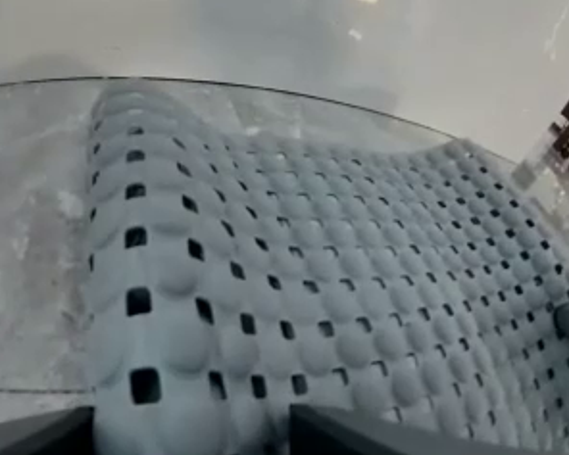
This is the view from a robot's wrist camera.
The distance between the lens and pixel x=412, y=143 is 416 millimeters.
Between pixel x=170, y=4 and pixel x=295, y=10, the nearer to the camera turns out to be pixel x=170, y=4.
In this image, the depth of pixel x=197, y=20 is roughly 283 millimeters.
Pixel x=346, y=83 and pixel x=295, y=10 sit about 125 millimeters from each other.
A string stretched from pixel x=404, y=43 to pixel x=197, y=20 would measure 269 millimeters.
